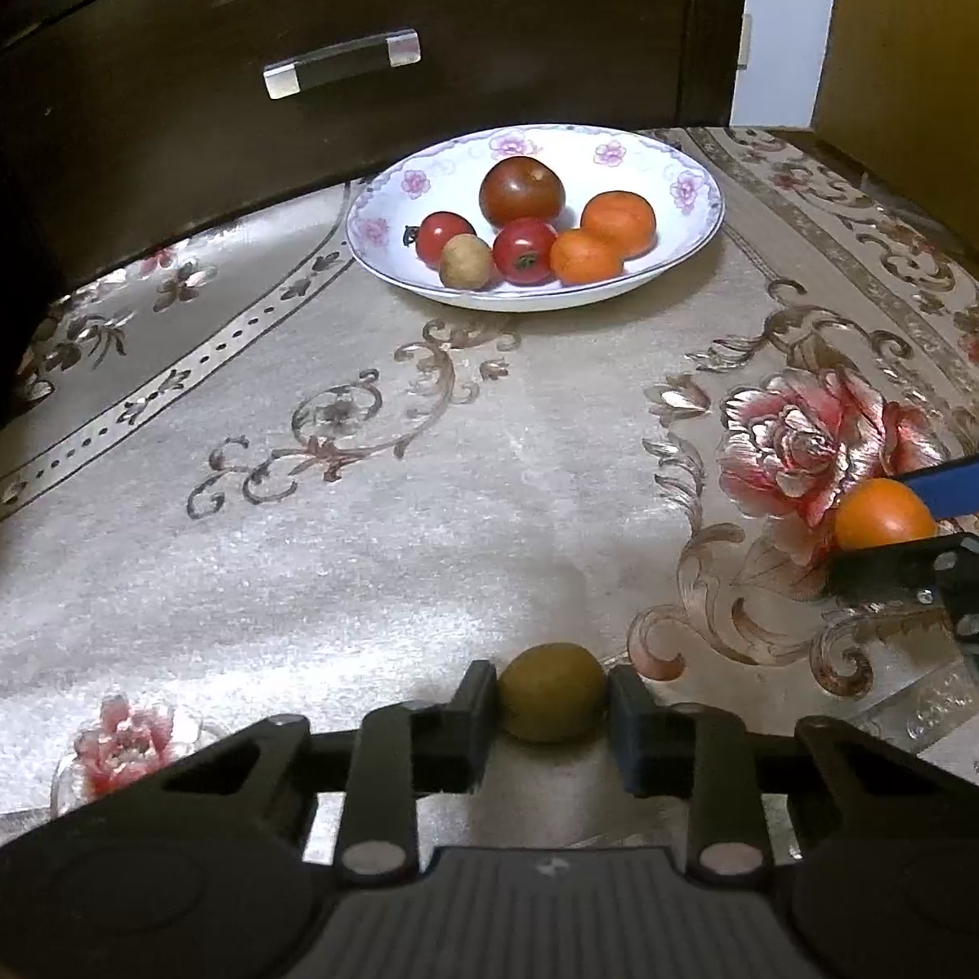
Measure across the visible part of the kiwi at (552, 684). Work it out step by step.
True size ≈ 2.5 cm
Edges: (552, 643), (552, 742)
Size in pixels = 742 − 643 = 99 px
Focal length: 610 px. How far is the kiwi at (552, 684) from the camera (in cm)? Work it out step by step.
Depth = focal length × true size ÷ size in pixels = 610 × 2.5 ÷ 99 = 15.4 cm
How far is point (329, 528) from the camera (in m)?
0.202
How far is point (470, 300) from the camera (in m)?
0.222
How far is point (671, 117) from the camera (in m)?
0.362
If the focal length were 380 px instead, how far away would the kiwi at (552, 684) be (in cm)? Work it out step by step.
Depth = focal length × true size ÷ size in pixels = 380 × 2.5 ÷ 99 = 9.6 cm
